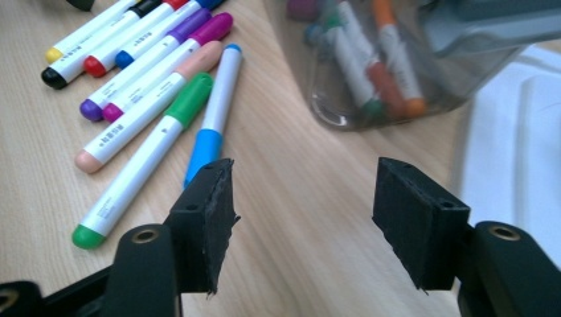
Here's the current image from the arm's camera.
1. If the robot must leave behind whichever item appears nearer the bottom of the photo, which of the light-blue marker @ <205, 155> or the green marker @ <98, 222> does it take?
the light-blue marker
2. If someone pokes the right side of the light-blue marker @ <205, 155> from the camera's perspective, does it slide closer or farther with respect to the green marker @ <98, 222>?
closer
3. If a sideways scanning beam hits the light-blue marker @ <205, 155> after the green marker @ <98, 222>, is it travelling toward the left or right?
right
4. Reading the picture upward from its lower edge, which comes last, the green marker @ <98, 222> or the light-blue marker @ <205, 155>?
the light-blue marker
